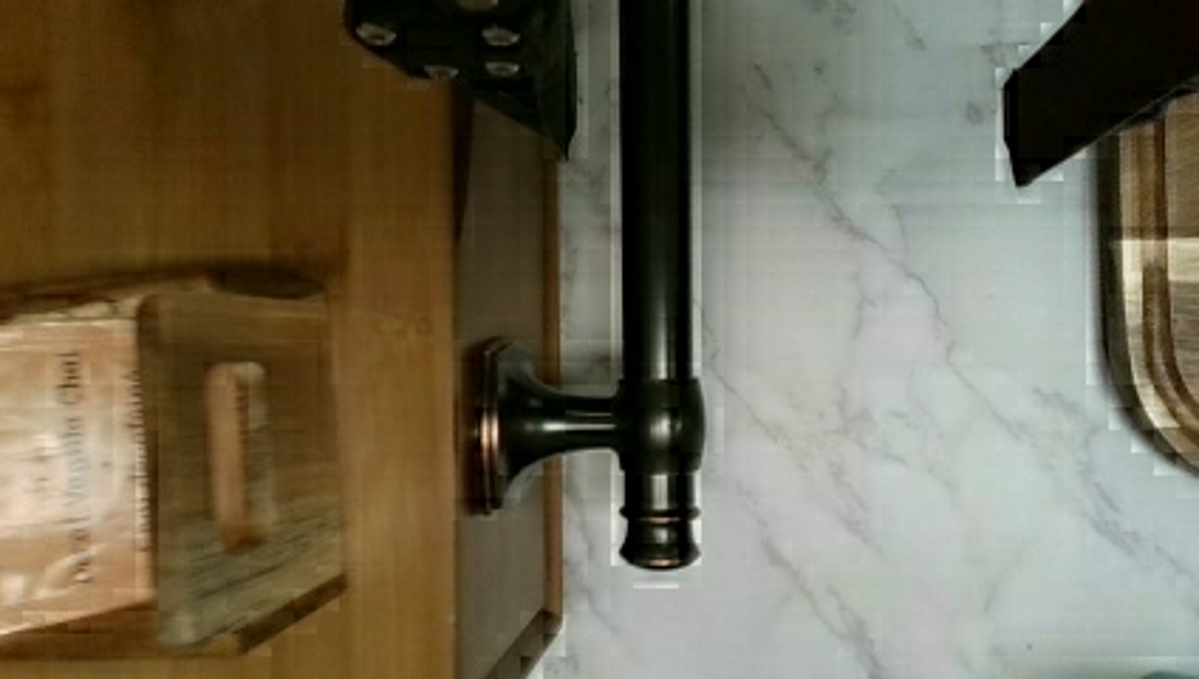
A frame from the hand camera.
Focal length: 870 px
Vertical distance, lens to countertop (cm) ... 33.6
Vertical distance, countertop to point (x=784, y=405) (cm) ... 0.0
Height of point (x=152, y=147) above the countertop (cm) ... 12.4
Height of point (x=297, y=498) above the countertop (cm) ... 14.4
